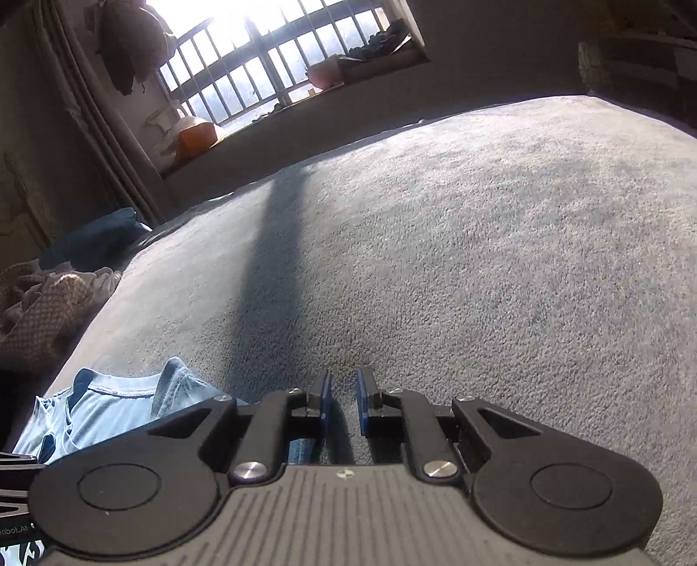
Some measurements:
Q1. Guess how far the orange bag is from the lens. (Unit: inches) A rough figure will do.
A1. 55 inches.

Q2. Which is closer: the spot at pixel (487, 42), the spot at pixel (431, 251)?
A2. The spot at pixel (431, 251).

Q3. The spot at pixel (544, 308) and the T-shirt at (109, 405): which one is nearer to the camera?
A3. The spot at pixel (544, 308).

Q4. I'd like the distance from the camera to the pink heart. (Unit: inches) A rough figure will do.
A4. The camera can't see the pink heart from here.

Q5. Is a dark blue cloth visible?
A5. Yes.

